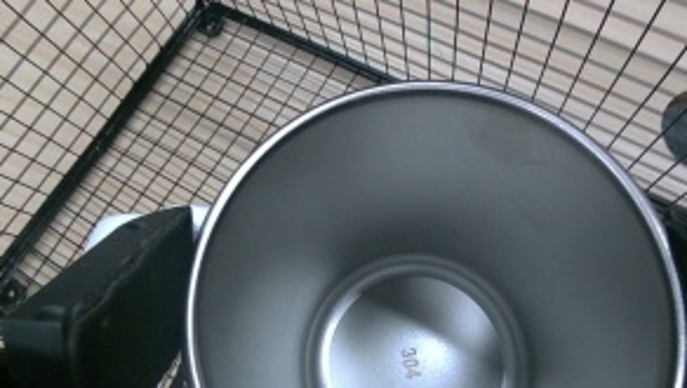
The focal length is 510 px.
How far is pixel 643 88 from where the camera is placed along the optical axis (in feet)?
0.80

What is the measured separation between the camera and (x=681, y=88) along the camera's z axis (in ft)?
0.79

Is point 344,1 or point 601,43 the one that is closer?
point 601,43

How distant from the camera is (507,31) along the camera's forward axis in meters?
0.27

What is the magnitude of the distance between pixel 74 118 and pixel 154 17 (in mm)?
76

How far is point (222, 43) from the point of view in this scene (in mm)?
298

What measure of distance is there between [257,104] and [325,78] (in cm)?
3.9

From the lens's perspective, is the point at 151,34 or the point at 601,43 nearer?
the point at 601,43

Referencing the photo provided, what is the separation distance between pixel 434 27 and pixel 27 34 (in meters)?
0.25

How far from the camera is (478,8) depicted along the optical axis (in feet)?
0.91

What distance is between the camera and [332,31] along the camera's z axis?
28.8 cm

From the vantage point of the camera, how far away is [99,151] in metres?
0.29

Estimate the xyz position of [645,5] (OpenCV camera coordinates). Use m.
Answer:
(0.160, -0.099, 0.258)

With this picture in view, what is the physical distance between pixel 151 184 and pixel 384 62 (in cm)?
13.8

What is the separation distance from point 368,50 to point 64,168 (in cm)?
17.8

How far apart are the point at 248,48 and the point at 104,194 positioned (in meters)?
0.11

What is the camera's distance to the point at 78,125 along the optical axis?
0.29 metres

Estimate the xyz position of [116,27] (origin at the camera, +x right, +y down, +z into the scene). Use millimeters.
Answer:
(-134, -99, 312)

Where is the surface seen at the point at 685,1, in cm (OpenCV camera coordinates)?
(18.0, -10.2, 25.6)

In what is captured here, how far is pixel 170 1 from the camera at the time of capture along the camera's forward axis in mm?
317
